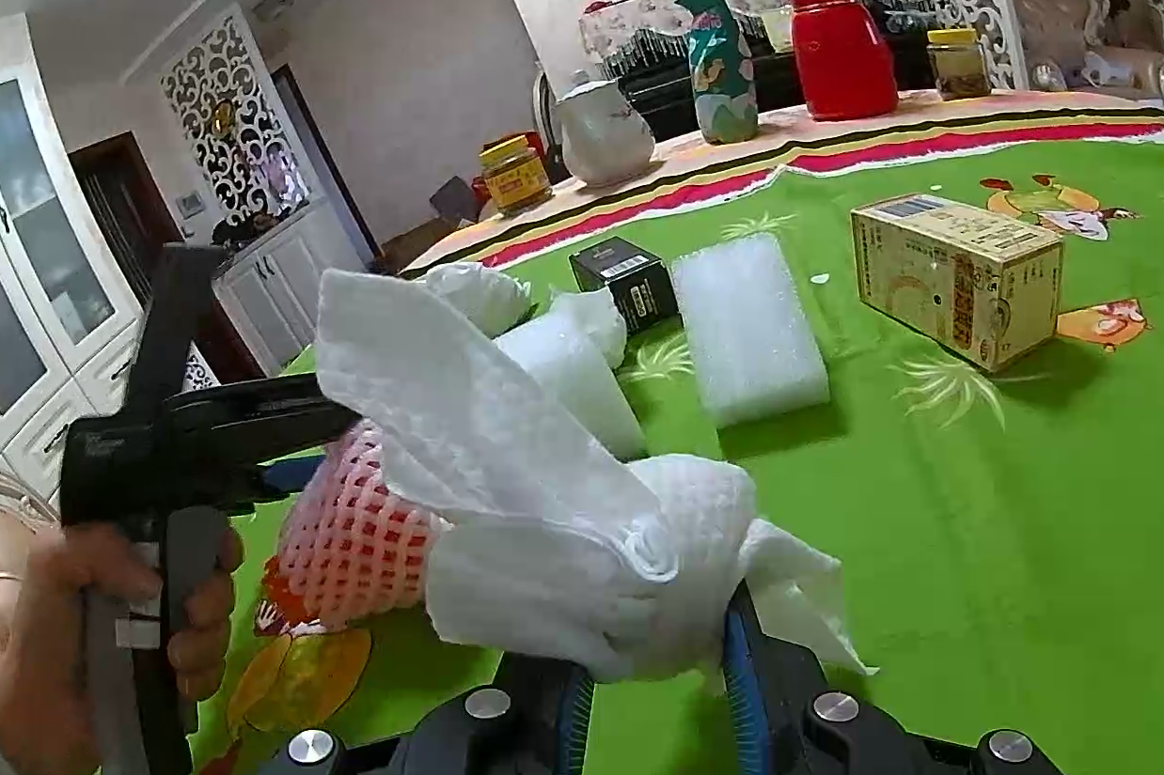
**Would turning the camera right swing it away from or toward the yellow carton at x=959, y=286?**
toward

**Suppose the picture is mirrored left-to-right. Is the white foam block at x=752, y=333 then to the right or left of the yellow-lidded jar?**
left

**Rotate the picture so its left edge becomes the top. Is the white teapot now above or below the red flask?**
above

**If a cursor that belongs on the red flask sat on the yellow-lidded jar instead, which way would it be off, left or right?**
left

**If the only one of the white foam block at x=752, y=333 and the red flask left unmoved is the one nearest the lens, is the red flask left unmoved?**
no

